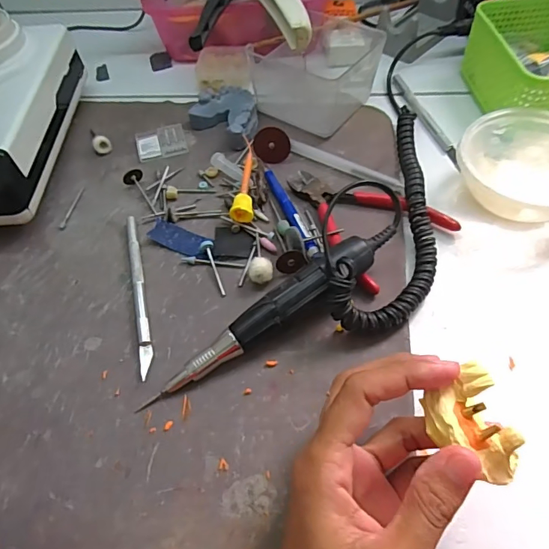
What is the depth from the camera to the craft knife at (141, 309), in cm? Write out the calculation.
Opposite edges: (130, 216), (146, 379)
Real size across the view ~ 11.8 cm
Size in pixels = sqrt((146 - 130)**2 + (379 - 216)**2) = 164 px
Focal length ~ 450 px
Distance from the camera = focal length * real size / size in pixels = 450 * 11.8 / 164 = 32.4 cm
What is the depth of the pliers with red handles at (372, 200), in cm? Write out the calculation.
Opposite edges: (290, 177), (379, 293)
Real size across the view ~ 11.4 cm
Size in pixels = sqrt((379 - 290)**2 + (293 - 177)**2) = 146 px
Distance from the camera = focal length * real size / size in pixels = 450 * 11.4 / 146 = 35.1 cm
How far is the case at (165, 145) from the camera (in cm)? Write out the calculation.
Opposite edges: (136, 148), (185, 137)
Real size across the view ~ 4.7 cm
Size in pixels = sqrt((185 - 136)**2 + (148 - 137)**2) = 50 px
Distance from the camera = focal length * real size / size in pixels = 450 * 4.7 / 50 = 42.3 cm
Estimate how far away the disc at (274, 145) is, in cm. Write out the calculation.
Opposite edges: (252, 145), (290, 145)
Real size across the view ~ 3.3 cm
Size in pixels = 290 - 252 = 38 px
Distance from the camera = focal length * real size / size in pixels = 450 * 3.3 / 38 = 39.1 cm
